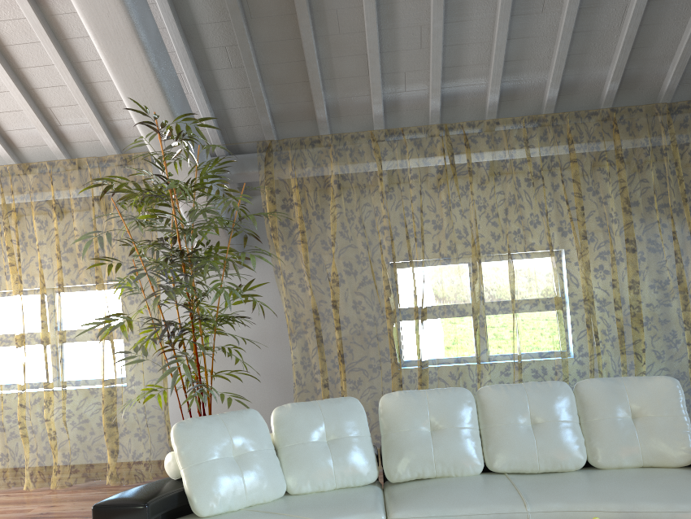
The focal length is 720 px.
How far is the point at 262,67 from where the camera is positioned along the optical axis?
5100 millimetres

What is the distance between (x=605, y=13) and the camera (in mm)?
4821

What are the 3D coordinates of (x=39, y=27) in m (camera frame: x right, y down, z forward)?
(-1.97, -1.50, 4.62)

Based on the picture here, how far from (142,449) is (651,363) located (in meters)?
7.87

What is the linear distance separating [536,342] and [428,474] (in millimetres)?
7718

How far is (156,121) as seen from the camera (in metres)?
4.23

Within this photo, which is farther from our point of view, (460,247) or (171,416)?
(460,247)

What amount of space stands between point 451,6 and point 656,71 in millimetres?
1691

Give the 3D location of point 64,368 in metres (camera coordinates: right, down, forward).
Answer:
(-7.25, 2.80, 18.33)

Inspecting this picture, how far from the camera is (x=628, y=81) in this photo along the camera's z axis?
538cm

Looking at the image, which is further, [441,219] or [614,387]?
[441,219]

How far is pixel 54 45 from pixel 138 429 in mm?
8790

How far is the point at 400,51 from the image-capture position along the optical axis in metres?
5.03

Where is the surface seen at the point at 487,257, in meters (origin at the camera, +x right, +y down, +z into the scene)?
(2.18, -0.03, 11.18)

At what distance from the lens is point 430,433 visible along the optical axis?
348 centimetres

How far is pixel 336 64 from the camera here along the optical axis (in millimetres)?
5108

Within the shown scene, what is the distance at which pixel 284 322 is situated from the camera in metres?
6.35

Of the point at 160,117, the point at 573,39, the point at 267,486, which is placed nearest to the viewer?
the point at 267,486

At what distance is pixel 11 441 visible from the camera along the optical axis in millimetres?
13108

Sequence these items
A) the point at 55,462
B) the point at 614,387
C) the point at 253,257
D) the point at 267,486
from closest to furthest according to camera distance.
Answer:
the point at 267,486 < the point at 614,387 < the point at 253,257 < the point at 55,462

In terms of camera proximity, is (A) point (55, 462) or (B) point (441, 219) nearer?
(B) point (441, 219)

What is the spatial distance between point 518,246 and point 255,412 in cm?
813

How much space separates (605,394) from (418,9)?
2693mm
